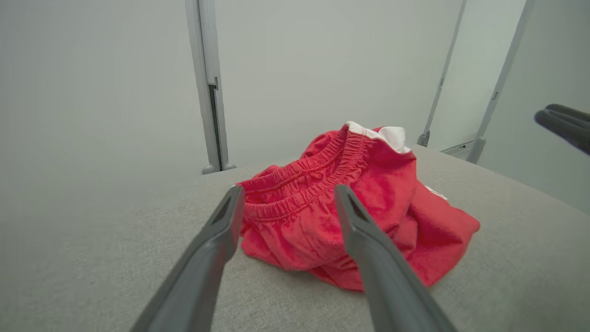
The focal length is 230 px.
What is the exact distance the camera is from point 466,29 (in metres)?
0.929

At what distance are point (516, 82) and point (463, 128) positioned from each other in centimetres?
46.2

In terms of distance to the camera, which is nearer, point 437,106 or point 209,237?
point 209,237

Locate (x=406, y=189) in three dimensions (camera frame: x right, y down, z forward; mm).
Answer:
(100, 13, 203)

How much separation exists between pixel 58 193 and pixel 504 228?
95.8cm

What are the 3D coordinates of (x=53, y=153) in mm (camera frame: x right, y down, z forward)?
(-585, -52, 505)

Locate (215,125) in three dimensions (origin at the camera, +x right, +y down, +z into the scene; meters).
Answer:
(-0.247, -0.152, 0.685)

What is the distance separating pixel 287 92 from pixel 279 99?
0.114ft

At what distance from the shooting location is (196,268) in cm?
6.4

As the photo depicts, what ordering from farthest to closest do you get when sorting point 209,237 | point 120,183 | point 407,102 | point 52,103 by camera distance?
point 407,102
point 120,183
point 52,103
point 209,237

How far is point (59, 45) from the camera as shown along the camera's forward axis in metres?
0.434

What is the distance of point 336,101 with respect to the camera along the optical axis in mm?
826

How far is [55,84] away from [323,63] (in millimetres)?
701

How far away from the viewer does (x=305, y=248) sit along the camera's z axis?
0.623 ft

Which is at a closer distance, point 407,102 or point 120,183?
point 120,183

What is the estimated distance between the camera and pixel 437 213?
0.685ft

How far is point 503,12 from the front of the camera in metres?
0.897

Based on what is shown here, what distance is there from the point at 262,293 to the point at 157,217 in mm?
186

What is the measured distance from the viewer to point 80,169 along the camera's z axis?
550mm

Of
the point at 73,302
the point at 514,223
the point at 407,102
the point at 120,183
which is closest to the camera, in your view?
the point at 73,302

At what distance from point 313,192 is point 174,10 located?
59.4 centimetres

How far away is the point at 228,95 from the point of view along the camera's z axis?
2.131 ft

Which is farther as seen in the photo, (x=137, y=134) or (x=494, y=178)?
(x=137, y=134)
